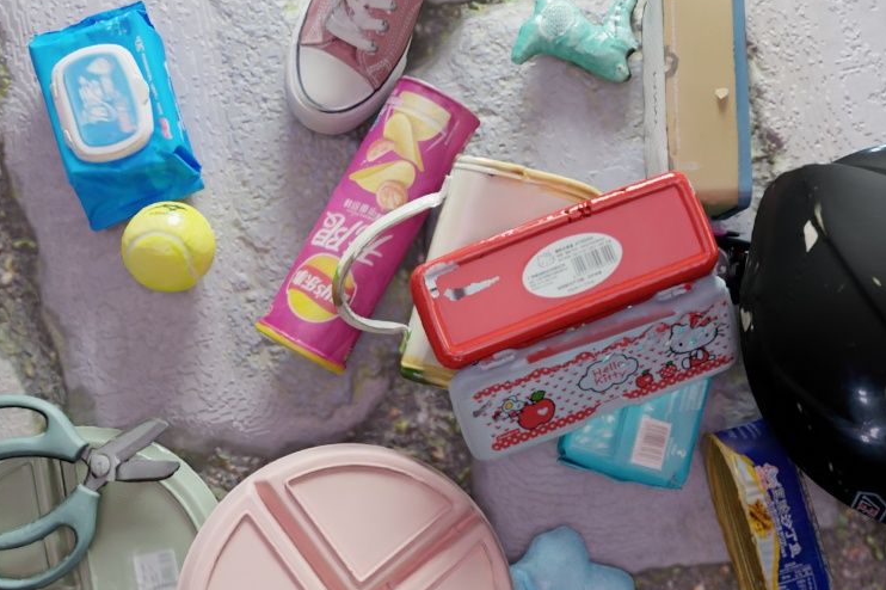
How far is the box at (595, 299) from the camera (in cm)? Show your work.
Opposite edges: (434, 355), (717, 245)
Real size across the view: about 20.2 cm
Size in the image = sqrt((717 - 434)^2 + (355 - 245)^2) = 304 px
Focal length: about 1100 px
Distance = focal length * real size / size in the image = 1100 * 20.2 / 304 = 73.1 cm
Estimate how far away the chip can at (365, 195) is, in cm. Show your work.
Opposite edges: (440, 89), (297, 352)
Real size across the view: about 21.6 cm
Size in the image = sqrt((440 - 297)^2 + (352 - 89)^2) = 299 px
Distance = focal length * real size / size in the image = 1100 * 21.6 / 299 = 79.5 cm
